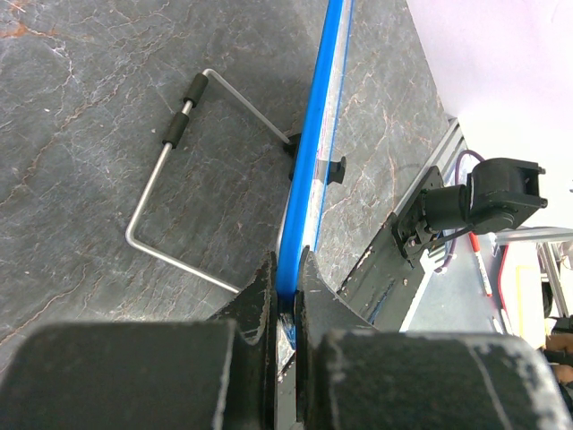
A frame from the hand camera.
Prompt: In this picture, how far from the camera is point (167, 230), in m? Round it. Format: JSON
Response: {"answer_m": 0.24}

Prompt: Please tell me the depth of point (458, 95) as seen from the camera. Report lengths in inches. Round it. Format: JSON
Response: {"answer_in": 27}

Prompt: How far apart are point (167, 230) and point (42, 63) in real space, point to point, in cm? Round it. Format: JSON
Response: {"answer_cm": 12}

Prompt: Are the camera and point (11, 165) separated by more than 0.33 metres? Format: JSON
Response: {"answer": false}

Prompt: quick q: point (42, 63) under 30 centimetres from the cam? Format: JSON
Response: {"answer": true}

